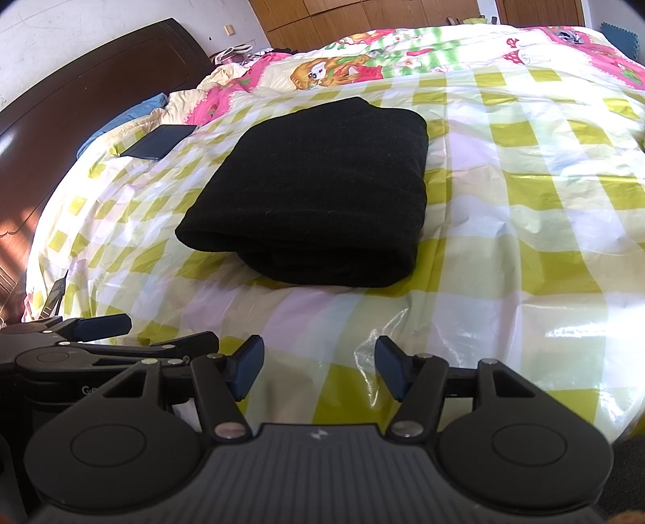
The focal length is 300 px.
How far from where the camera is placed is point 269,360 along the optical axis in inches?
7.47

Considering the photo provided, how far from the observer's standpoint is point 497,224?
198mm

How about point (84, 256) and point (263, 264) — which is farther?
point (84, 256)

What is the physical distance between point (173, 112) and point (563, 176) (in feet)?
3.71

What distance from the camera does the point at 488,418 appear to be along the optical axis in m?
0.05

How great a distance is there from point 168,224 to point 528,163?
47.0 cm

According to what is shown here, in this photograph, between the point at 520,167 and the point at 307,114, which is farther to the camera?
the point at 307,114

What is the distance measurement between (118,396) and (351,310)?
0.15 meters

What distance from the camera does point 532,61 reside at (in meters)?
0.41

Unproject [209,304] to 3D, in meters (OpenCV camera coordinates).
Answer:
(-0.100, 0.032, 0.258)

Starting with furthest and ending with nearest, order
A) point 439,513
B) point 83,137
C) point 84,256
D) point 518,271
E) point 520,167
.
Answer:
point 83,137 → point 84,256 → point 520,167 → point 518,271 → point 439,513

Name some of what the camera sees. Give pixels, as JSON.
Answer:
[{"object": "dark headboard", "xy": [81, 105]}]

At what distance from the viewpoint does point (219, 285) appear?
0.27 m

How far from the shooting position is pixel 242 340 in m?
0.21

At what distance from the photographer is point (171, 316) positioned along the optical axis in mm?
270

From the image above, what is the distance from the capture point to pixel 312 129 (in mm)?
309

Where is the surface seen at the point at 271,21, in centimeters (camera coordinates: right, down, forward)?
(-39.4, -201.2, 181.6)

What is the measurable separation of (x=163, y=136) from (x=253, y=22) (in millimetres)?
1862
